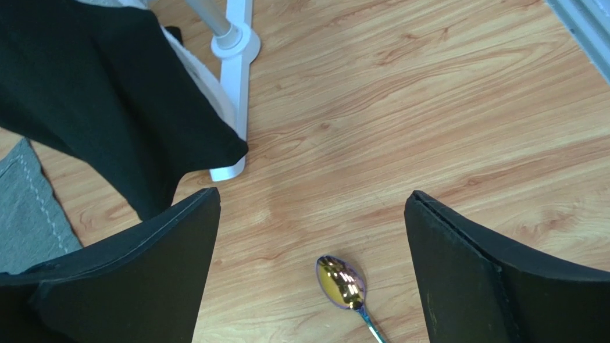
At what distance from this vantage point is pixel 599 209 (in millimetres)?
301

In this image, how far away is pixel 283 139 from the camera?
0.42m

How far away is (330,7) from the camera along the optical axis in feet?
1.54

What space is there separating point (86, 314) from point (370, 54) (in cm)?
40.8

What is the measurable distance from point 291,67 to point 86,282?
16.30 inches

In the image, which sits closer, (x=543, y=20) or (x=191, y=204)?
(x=191, y=204)

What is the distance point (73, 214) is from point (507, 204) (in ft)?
1.63

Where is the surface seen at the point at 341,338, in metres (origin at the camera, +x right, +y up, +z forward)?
(0.032, -0.146, 0.332)

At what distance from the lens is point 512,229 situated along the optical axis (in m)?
0.32

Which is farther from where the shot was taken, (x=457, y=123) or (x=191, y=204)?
(x=457, y=123)

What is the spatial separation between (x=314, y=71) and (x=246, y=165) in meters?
0.14

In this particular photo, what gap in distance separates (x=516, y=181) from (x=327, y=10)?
11.86 inches

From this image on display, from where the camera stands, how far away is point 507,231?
1.043ft

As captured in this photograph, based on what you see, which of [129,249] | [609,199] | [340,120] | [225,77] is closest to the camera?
[129,249]

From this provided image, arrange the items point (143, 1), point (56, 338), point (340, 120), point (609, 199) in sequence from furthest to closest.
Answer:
point (143, 1) → point (340, 120) → point (609, 199) → point (56, 338)

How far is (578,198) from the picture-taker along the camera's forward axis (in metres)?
0.31

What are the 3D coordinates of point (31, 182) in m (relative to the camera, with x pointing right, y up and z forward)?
(-0.381, -0.015, 0.525)

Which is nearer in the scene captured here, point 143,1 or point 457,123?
point 457,123

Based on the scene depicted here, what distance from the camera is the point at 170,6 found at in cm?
56.8

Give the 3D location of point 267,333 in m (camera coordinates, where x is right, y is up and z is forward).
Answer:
(-0.035, -0.150, 0.353)

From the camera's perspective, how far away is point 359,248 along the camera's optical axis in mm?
353

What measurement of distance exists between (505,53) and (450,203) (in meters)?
0.17

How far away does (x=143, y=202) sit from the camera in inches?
10.03
